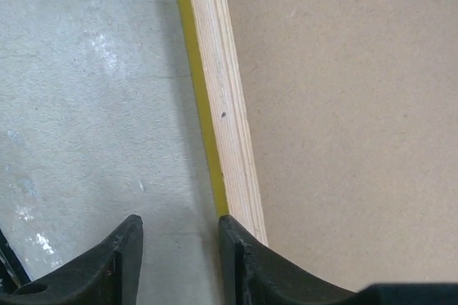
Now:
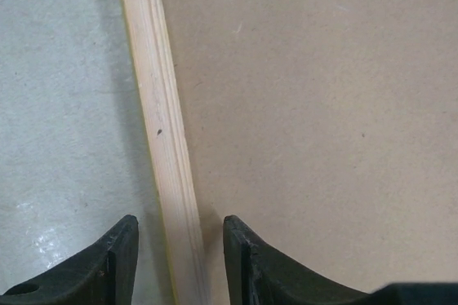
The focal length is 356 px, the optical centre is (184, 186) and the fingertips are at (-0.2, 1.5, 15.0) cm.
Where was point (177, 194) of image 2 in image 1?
[240, 174]
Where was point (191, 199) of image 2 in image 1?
[253, 179]
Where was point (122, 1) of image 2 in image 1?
out of view
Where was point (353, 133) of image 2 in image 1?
[397, 114]
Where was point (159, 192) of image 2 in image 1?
[223, 172]
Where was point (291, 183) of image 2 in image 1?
[340, 162]
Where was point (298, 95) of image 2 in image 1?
[346, 78]
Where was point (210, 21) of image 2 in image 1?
[265, 7]
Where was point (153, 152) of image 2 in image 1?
[217, 134]
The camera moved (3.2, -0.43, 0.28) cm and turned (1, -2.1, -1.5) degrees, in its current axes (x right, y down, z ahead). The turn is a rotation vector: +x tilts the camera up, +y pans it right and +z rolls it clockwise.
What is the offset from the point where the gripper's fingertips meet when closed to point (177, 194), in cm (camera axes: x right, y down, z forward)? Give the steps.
Match in image 1: (240, 174)
Lens distortion: small
With the camera's turn undone = (240, 174) rotated by (-1, 2.1, 1.5) degrees = (254, 182)
Disparity in x = 254 - 177 = 77 px
Pixels from centre = 254 - 184 = 70 px
Depth = (focal length * move right - pixels from centre * move ahead) / disparity = (356 * 3.2 - 70 * 0.28) / 77 = (1139.2 - 19.6) / 77 = 1119.6 / 77 = 14.5 cm
Right of the camera = (x - centre x) * depth / focal length = (177 - 184) * 14.5 / 356 = -0.3 cm
Down from the camera = (y - centre y) * depth / focal length = (194 - 186) * 14.5 / 356 = 0.3 cm
Offset = (right, down, depth) - fingertips = (-0.3, 0.3, 14.5) - (-0.2, 1.5, 15.0) = (-0.1, -1.2, -0.5) cm
Would the fingertips close on that exact spot? maybe
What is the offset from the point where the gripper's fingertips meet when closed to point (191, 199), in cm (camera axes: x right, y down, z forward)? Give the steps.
Match in image 1: (253, 179)
Lens distortion: small
With the camera's turn undone = (253, 179) rotated by (-1, 2.1, 1.5) degrees = (267, 187)
Disparity in x = 267 - 191 = 76 px
Pixels from centre = 267 - 184 = 83 px
Depth = (focal length * move right - pixels from centre * move ahead) / disparity = (356 * 3.2 - 83 * 0.28) / 76 = (1139.2 - 23.24) / 76 = 1115.96 / 76 = 14.7 cm
Right of the camera = (x - centre x) * depth / focal length = (191 - 184) * 14.7 / 356 = 0.3 cm
Down from the camera = (y - centre y) * depth / focal length = (199 - 186) * 14.7 / 356 = 0.5 cm
Offset = (right, down, depth) - fingertips = (0.3, 0.5, 14.7) - (-0.2, 1.5, 15.0) = (0.5, -1.0, -0.3) cm
Would the fingertips close on that exact spot? maybe
